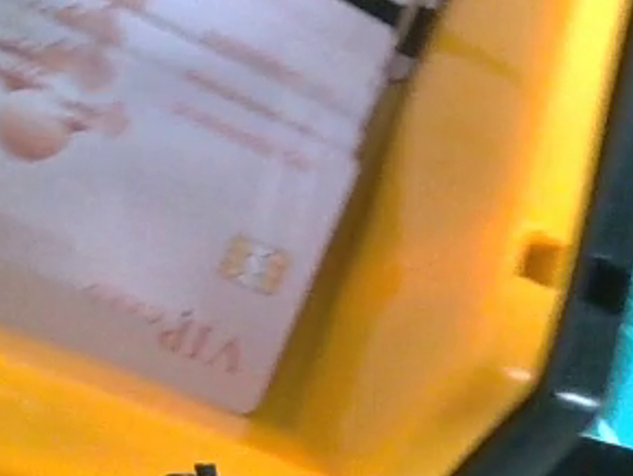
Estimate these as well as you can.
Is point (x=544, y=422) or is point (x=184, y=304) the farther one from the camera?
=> Point (x=184, y=304)
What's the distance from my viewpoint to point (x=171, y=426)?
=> Around 5.1 in
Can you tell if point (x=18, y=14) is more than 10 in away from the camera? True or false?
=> False
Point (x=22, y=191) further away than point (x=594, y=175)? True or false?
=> True
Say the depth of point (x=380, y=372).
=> Around 5.4 in
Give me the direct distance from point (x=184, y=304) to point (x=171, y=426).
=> Around 1.4 in
